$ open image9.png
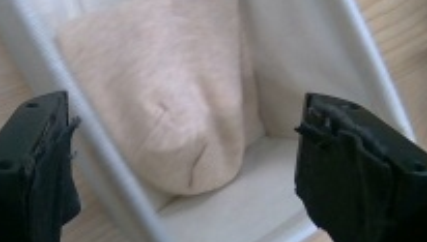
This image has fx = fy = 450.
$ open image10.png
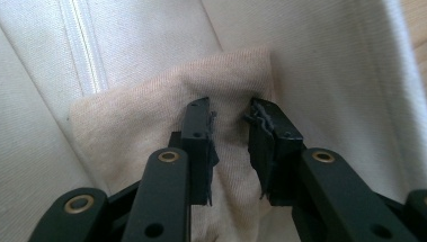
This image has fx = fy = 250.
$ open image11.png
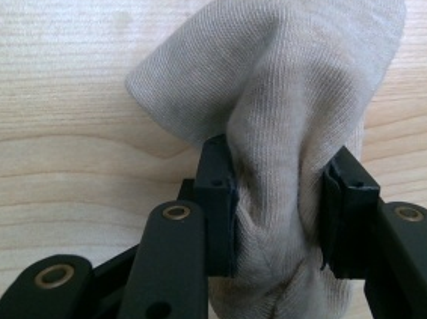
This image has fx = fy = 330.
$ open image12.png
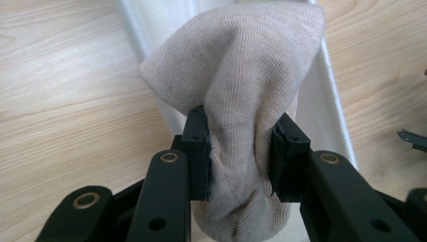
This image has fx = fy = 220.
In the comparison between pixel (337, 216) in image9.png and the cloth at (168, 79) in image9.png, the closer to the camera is pixel (337, 216) in image9.png.
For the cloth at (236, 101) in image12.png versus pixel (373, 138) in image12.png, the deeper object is pixel (373, 138) in image12.png.
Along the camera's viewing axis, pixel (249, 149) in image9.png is 25.0 cm out.
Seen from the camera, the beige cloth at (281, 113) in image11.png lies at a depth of 8.3 cm.
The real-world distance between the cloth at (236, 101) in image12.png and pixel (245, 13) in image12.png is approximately 3.5 cm.
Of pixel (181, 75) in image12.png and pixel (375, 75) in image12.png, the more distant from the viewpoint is pixel (375, 75) in image12.png.
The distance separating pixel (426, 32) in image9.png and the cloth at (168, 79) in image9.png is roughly 21.4 cm.
